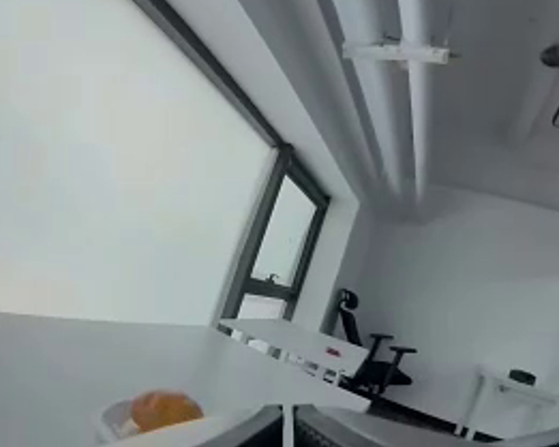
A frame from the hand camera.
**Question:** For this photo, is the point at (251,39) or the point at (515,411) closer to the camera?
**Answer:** point at (251,39)

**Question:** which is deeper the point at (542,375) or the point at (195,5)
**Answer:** point at (542,375)

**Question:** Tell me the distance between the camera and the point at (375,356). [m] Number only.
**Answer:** 2.72

